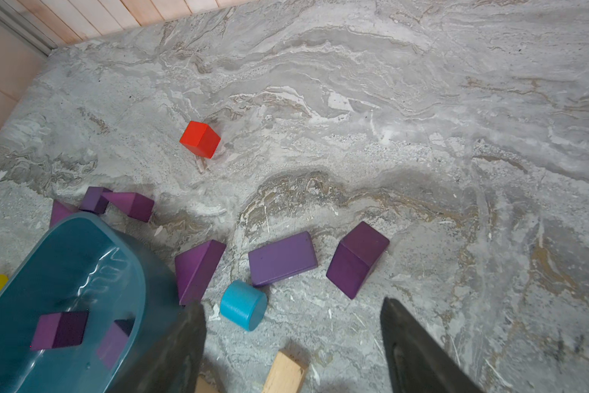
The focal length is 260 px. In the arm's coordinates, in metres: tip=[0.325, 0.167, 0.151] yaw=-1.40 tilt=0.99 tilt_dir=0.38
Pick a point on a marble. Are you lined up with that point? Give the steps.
Marble: pixel (446, 101)
Going straight down, the gripper lands at: (347, 317)
Offset right in the image: about 0.118 m
Offset up in the image: about 0.182 m
Image right, in the arm's axes = (cos(yaw), sin(yaw)) = (cos(-1.40), sin(-1.40)) = (0.170, -0.985)
Image up, in the arm's axes = (-sin(yaw), cos(yaw)) = (0.985, 0.170)
Move = offset right * image right + offset up * image up = 0.118 * (0.170, -0.985) + 0.182 * (0.985, 0.170) = (0.199, -0.085) m
Goal = tip + move = (0.325, 0.167) + (0.199, -0.085) = (0.524, 0.082) m
Distance to move = sqrt(0.199^2 + (-0.085)^2) = 0.216 m
Lined up (within 0.02 m)? 0.216 >= 0.02, so no
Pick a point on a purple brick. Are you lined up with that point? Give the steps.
Purple brick: pixel (284, 258)
Going straight down, the gripper lands at: (347, 317)
Offset right in the image: about -0.052 m
Offset up in the image: about 0.042 m
Image right, in the arm's axes = (cos(yaw), sin(yaw)) = (cos(-1.40), sin(-1.40)) = (0.170, -0.985)
Image up, in the arm's axes = (-sin(yaw), cos(yaw)) = (0.985, 0.170)
Move = offset right * image right + offset up * image up = -0.052 * (0.170, -0.985) + 0.042 * (0.985, 0.170) = (0.033, 0.058) m
Goal = tip + move = (0.325, 0.167) + (0.033, 0.058) = (0.358, 0.225) m
Distance to move = sqrt(0.033^2 + 0.058^2) = 0.067 m
Lined up (within 0.02 m)? 0.067 >= 0.02, so no
